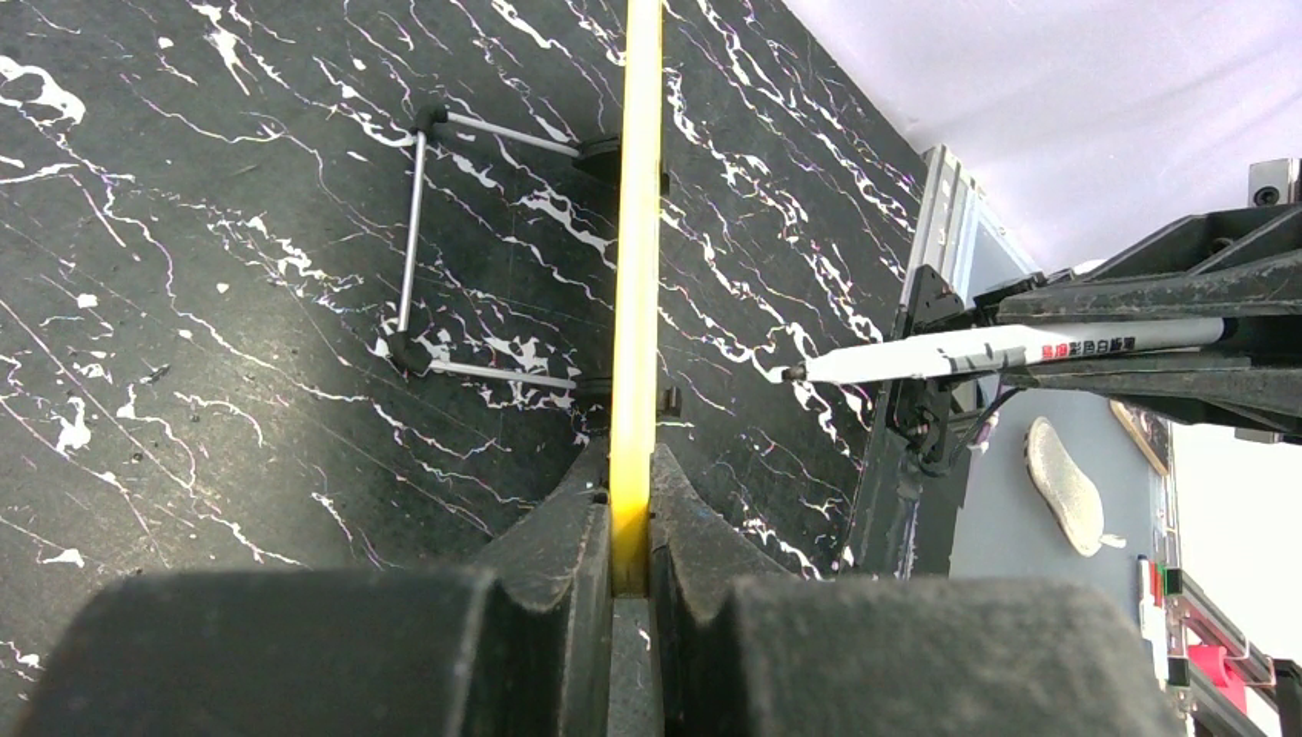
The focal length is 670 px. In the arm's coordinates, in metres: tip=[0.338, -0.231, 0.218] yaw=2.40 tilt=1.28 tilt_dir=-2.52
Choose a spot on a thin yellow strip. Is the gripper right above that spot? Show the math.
Thin yellow strip: pixel (639, 142)
Where the gripper would land: (380, 534)
Offset right in the picture ≈ -0.023 m, after correcting for the viewing angle (in raw pixels, the point is right of the landing spot)
Offset up in the picture ≈ 0.050 m
Picture right, in the arm's axes = (cos(yaw), sin(yaw)) = (cos(2.40), sin(2.40)) = (-0.737, 0.675)
Picture up, in the arm's axes = (-sin(yaw), cos(yaw)) = (-0.675, -0.737)
Move = offset right × picture right + offset up × picture up = -0.023 × (-0.737, 0.675) + 0.050 × (-0.675, -0.737) = (-0.017, -0.052) m
Target = tip + move = (0.338, -0.231) + (-0.017, -0.052) = (0.321, -0.283) m
Distance to move = √((-0.017)² + (-0.052)²) = 0.055 m
Lined up (within 0.02 m)? 0.055 ≥ 0.02, so no
